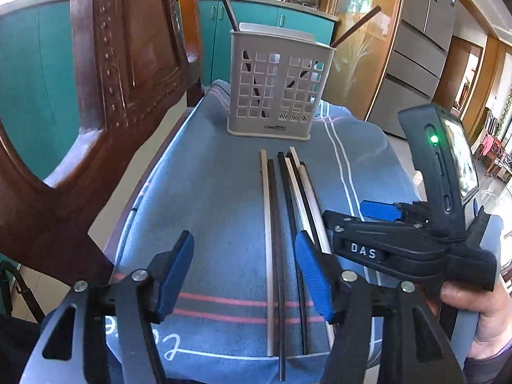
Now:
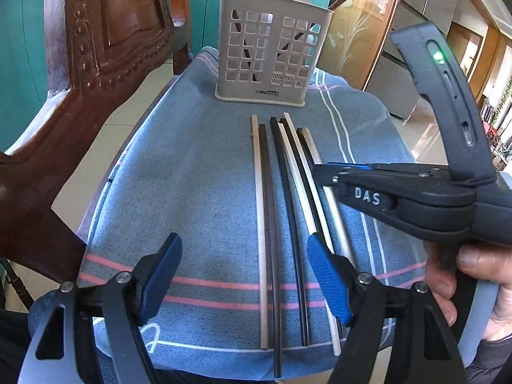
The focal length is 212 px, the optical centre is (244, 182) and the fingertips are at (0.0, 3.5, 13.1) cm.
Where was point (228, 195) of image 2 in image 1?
[240, 225]
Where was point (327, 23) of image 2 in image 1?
[329, 60]
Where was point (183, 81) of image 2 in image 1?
[197, 116]
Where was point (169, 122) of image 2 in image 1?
[186, 156]
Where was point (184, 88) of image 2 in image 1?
[198, 123]
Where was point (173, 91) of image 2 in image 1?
[188, 125]
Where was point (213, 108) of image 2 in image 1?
[226, 143]
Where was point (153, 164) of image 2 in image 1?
[173, 195]
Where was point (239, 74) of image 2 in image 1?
[249, 111]
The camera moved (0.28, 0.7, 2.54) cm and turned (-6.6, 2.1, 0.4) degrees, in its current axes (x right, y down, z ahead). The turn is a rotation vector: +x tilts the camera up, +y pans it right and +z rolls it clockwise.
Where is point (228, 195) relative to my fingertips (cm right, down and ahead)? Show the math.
Match in image 1: (240, 225)
Lens distortion: small
With the camera's turn undone = (240, 225) rotated by (6.6, -2.1, -0.4) degrees = (233, 200)
Parallax in x = 233 - 228 = 5 px, too small to triangulate
Depth by eye ~ 17.7 cm
Right of the camera = (x - centre x) * depth / focal length = (228 - 244) * 17.7 / 212 = -1.3 cm
Down from the camera = (y - centre y) * depth / focal length = (195 - 182) * 17.7 / 212 = 1.1 cm
Offset = (right, down, depth) - fingertips = (-1.3, 1.1, 17.7) - (0.0, 3.5, 13.1) = (-1.3, -2.4, 4.6) cm
Between the fingers? no
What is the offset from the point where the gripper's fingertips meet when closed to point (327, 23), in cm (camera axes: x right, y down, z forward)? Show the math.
Match in image 1: (329, 60)
Lens distortion: too large to triangulate
Depth by eye ~ 19.6 cm
Right of the camera ~ 10.5 cm
Down from the camera ~ -20.1 cm
Offset = (right, down, depth) - fingertips = (10.5, -20.1, 19.6) - (0.0, 3.5, 13.1) = (10.5, -23.6, 6.5) cm
Between the fingers? no
